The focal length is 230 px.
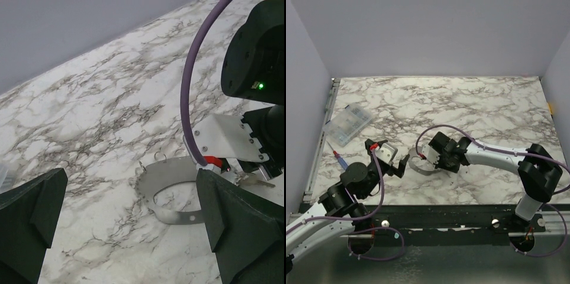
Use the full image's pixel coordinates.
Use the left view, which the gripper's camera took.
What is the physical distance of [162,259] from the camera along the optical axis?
1.084 ft

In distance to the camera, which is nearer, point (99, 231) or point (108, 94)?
point (99, 231)

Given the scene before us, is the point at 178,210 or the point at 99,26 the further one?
the point at 99,26

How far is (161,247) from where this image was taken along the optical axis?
1.113 feet

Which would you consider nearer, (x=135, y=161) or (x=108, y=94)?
(x=135, y=161)

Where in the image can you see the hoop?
(172, 174)

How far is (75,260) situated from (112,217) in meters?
0.082

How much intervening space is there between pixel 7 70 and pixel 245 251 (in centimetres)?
70.7

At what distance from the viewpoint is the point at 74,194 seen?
41.6cm

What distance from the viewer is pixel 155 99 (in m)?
0.522

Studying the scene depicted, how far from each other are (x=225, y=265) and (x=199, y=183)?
55 millimetres

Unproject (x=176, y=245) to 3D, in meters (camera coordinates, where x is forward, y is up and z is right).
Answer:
(0.338, -0.152, 0.051)

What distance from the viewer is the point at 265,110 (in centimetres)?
27.0

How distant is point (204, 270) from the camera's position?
313mm

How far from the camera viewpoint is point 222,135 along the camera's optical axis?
23.5 centimetres

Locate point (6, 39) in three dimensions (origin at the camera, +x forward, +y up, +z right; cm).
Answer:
(57.2, 25.5, -33.6)

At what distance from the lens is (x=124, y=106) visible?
52.6cm

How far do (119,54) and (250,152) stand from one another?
0.516m
